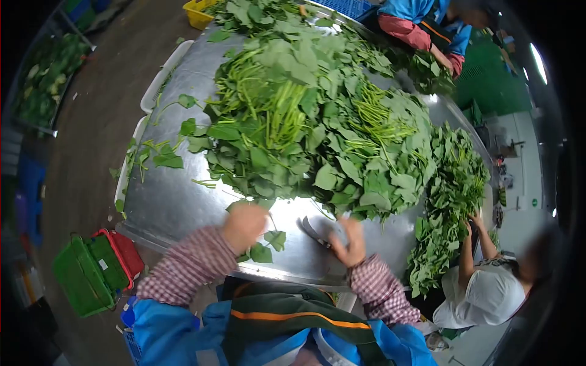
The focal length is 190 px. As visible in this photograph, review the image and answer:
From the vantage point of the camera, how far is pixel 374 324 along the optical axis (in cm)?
23.7

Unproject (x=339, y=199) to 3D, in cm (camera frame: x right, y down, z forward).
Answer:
(13.8, 2.7, 44.1)

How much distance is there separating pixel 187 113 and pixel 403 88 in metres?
0.858

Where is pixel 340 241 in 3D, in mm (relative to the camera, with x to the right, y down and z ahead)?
(131, 119, 397)

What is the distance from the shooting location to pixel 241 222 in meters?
0.351

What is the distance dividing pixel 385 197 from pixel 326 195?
0.174m

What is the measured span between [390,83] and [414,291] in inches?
34.16

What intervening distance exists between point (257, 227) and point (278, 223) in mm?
153

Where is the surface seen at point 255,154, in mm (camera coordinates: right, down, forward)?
(-54, -69, 372)

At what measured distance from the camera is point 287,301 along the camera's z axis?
28.2 cm

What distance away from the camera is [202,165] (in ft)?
1.518

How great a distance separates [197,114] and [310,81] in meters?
0.324

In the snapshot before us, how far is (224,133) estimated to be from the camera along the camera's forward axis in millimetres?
380

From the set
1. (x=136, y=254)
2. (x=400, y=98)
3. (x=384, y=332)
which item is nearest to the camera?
(x=384, y=332)

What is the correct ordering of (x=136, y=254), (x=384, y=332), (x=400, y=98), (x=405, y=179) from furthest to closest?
(x=136, y=254), (x=400, y=98), (x=405, y=179), (x=384, y=332)

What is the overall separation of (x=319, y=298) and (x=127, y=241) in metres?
1.331

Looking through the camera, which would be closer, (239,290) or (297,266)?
(239,290)

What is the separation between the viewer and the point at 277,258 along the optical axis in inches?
19.94

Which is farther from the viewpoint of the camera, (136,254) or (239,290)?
(136,254)

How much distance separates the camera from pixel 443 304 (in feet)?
1.762

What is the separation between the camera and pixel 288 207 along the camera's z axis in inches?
20.32

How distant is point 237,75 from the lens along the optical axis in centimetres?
33.6
